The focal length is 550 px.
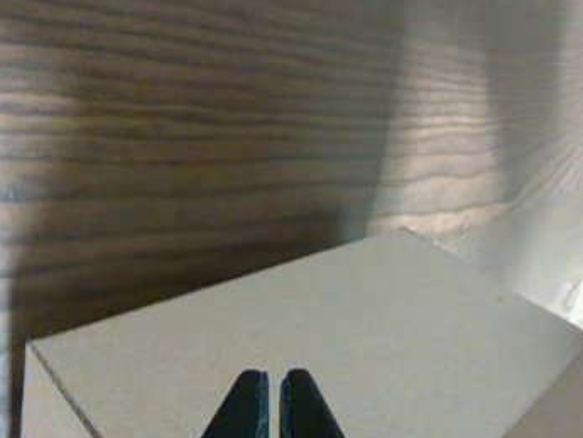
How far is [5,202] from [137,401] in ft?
0.18

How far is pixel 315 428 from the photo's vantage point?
0.236 feet

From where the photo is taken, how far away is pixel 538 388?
0.17 metres

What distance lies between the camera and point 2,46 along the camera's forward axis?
116 millimetres

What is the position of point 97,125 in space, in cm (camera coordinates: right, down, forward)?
(-5.0, -2.4, 13.9)

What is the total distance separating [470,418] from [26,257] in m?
0.12

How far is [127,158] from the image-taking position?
149 mm

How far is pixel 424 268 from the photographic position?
0.726 ft

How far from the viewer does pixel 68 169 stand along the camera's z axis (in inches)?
5.36

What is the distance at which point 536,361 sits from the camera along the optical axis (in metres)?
0.18

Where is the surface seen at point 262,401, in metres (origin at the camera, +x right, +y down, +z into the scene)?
(-0.004, 0.027, 0.083)

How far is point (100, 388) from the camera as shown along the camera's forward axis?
0.407ft

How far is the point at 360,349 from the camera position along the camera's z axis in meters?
0.16

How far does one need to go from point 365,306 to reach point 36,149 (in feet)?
0.37

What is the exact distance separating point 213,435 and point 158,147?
0.10 metres

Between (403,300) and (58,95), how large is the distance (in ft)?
0.43

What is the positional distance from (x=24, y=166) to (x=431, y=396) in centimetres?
12.2

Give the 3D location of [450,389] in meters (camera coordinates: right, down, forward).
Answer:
(0.045, 0.049, 0.160)
